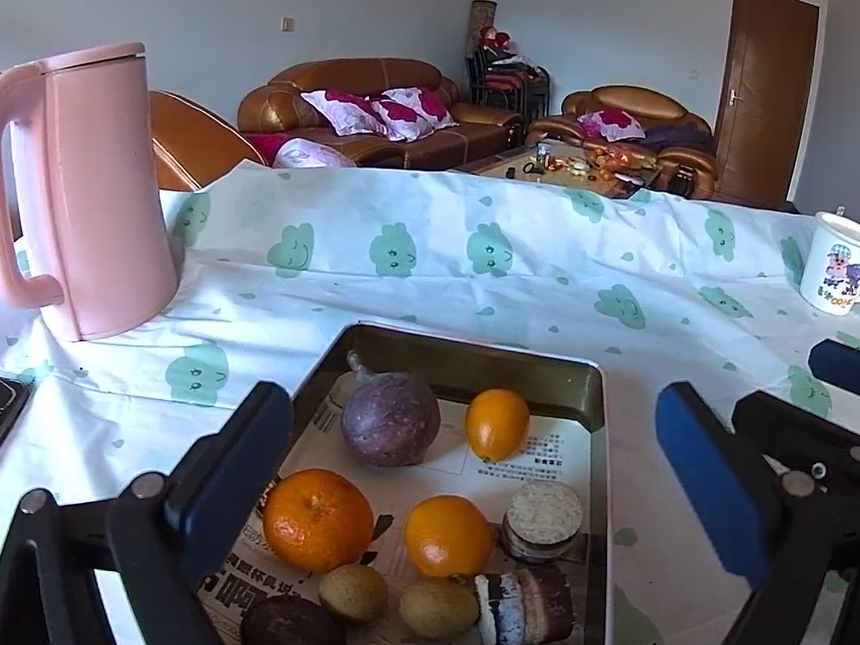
Comparing the purple passion fruit seen at (389, 418) with the cartoon mug, the object at greater depth is the cartoon mug.
Between the dark fruit seen at (292, 639) and the pink metal tin, the one that lies farther from the camera is the pink metal tin.
Measured point to point, the pink metal tin seen at (463, 345) and the dark fruit seen at (292, 639) are 0.178m apart.
